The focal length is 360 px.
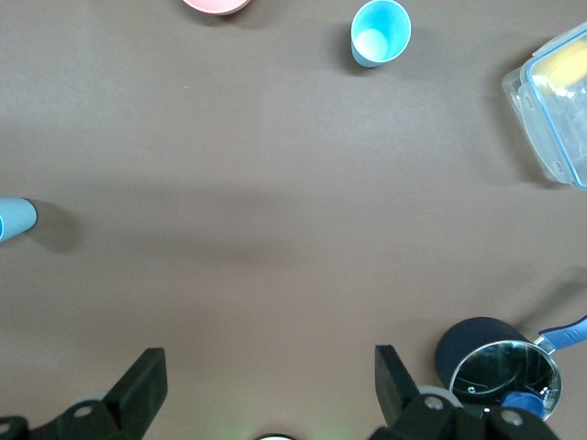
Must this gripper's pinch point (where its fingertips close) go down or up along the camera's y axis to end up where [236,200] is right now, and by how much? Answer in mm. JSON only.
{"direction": "up", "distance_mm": 95}

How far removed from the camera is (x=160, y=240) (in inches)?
24.08

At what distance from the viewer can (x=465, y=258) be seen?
597 mm

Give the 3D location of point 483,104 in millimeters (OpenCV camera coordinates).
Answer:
(291, -180, 545)

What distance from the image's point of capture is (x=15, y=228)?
0.554 m

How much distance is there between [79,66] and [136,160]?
0.552 feet

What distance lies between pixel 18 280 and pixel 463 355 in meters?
0.781

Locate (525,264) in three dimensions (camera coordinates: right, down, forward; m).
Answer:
(0.387, 0.073, 0.594)

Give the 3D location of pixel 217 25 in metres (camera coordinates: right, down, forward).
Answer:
(-0.119, -0.299, 0.537)

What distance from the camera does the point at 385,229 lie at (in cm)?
59.2

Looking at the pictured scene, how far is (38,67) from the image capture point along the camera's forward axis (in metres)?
0.561

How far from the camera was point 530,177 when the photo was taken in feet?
1.850

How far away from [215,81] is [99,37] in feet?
0.629

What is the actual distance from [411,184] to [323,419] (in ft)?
1.539

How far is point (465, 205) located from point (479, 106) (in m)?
0.156

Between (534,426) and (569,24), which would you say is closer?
(534,426)

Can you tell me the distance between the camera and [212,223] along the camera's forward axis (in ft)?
1.973

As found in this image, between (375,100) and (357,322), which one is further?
(357,322)

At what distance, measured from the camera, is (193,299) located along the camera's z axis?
24.86 inches

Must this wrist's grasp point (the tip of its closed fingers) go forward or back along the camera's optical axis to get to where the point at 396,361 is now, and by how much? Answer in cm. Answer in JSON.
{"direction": "back", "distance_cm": 3.3}

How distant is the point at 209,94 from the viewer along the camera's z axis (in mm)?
559

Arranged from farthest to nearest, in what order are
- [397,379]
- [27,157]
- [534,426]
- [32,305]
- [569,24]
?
[32,305]
[27,157]
[569,24]
[397,379]
[534,426]

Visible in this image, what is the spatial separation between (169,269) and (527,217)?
0.611 m

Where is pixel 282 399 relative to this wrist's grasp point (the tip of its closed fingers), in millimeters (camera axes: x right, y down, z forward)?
(-14, 277, 503)

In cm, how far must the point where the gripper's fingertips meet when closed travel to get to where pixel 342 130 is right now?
45.5

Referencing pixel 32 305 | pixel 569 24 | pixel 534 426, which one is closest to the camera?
pixel 534 426

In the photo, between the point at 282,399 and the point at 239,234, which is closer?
the point at 239,234
